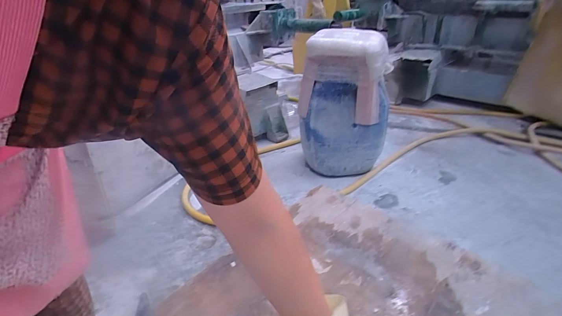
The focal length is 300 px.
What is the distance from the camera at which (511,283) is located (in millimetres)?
706

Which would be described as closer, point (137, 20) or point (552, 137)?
point (137, 20)

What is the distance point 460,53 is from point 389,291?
2.188m

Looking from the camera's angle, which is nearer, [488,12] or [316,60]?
[316,60]

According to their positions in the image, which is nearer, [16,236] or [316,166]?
[16,236]

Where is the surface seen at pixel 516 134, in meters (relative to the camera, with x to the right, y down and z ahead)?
(1.450, -0.147, 1.863)

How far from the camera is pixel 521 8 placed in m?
1.612

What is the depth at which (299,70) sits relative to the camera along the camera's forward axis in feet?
8.434

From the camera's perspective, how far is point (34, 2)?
0.508 feet

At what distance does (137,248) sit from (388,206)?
104.9cm

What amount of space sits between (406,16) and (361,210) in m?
1.960

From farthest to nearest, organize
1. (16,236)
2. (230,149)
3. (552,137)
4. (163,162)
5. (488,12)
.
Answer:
1. (552,137)
2. (488,12)
3. (163,162)
4. (16,236)
5. (230,149)

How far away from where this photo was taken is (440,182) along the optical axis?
1431 millimetres

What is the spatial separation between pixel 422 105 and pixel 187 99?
2.274m

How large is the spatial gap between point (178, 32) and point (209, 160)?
98 millimetres

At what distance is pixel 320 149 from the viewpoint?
4.626 feet

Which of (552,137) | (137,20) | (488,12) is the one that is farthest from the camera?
(552,137)

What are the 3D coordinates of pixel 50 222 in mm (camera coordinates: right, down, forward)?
(-379, 106, 499)

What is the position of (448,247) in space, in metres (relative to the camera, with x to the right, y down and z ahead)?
(0.450, 0.240, 0.812)

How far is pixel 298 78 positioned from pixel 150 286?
2076 mm

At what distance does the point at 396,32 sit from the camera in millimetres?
2329

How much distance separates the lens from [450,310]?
0.651 meters

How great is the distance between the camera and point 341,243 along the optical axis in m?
0.830
